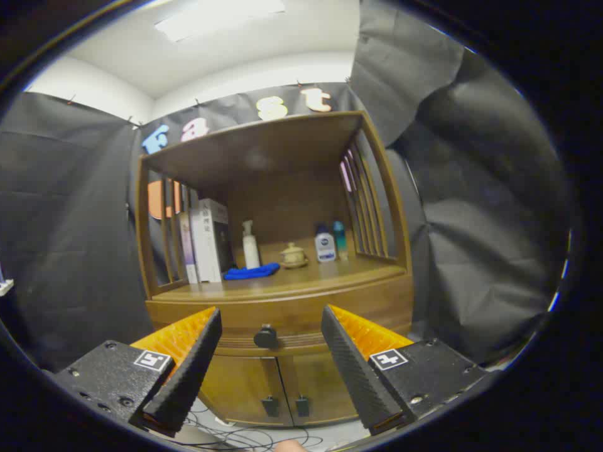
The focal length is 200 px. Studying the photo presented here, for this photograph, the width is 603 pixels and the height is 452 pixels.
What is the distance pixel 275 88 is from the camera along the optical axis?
1287mm

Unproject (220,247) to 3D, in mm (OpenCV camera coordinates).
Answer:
(-236, 71, 557)

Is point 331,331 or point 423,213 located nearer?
point 331,331

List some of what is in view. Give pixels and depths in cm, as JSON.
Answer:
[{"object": "small lidded pot", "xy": [293, 255], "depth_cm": 60.5}, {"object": "drawer", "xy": [281, 314], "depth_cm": 31.7}, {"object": "white pump bottle", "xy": [250, 245], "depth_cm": 63.6}, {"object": "blue cloth", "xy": [251, 272], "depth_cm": 53.0}]

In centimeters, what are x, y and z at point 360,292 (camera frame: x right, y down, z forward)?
(10.5, 12.9, 32.3)

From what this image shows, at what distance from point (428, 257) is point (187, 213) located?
1.09 m

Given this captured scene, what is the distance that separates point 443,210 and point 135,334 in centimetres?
187.0

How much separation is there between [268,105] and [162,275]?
1.53 meters

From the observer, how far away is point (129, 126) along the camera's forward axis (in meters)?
0.96

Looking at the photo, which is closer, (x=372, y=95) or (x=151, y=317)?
(x=151, y=317)

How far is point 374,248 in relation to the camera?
530 millimetres

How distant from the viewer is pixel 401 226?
0.35 meters

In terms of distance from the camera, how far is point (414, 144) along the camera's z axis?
88.2cm

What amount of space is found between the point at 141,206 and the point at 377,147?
0.54 m

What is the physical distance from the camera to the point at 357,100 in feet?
3.83

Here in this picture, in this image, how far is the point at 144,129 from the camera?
3.842 feet

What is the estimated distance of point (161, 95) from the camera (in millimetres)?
1445

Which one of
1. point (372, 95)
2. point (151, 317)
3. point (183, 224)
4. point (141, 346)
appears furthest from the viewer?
point (372, 95)
